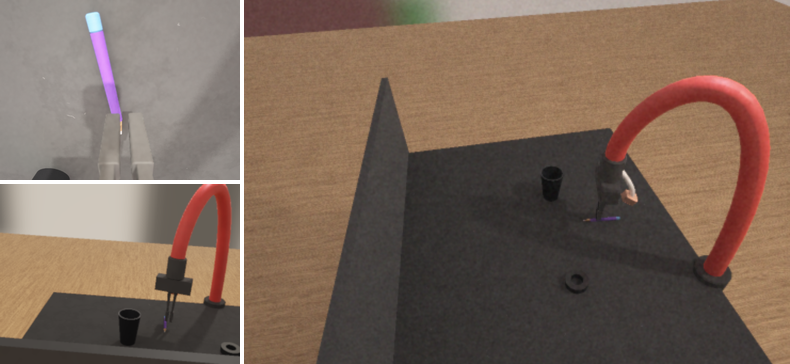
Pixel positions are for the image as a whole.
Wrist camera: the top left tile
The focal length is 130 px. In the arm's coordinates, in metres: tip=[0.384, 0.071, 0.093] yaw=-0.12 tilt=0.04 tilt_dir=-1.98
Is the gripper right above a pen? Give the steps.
Pen: pixel (103, 61)
Spot straight below the gripper: (124, 99)
Offset right in the picture ≈ -0.014 m
Offset up in the picture ≈ 0.041 m
Picture right, in the arm's axes = (cos(yaw), sin(yaw)) = (cos(-0.12), sin(-0.12)) = (0.993, -0.120)
Picture up, in the arm's axes = (-sin(yaw), cos(yaw)) = (0.120, 0.993)
Move = offset right * picture right + offset up * picture up = -0.014 * (0.993, -0.120) + 0.041 * (0.120, 0.993) = (-0.009, 0.042) m
Goal = tip + move = (0.384, 0.071) + (-0.009, 0.042) = (0.375, 0.113) m
Length of the move = sqrt((-0.009)^2 + 0.042^2) = 0.043 m
Lined up (within 0.02 m)? 0.043 >= 0.02, so no
